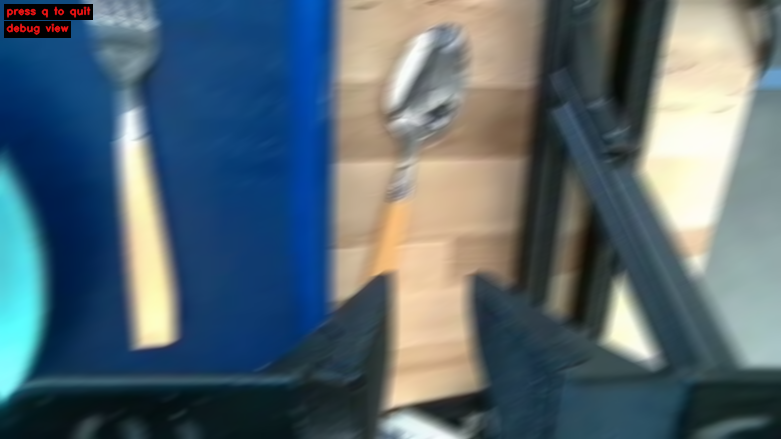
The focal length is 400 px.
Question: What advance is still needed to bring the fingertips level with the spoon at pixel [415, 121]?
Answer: I'd say 13.7 centimetres.

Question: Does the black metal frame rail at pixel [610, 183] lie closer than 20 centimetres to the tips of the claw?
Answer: Yep

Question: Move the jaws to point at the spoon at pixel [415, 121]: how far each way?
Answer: It needs 0.0 centimetres to the left and 2.9 centimetres up.

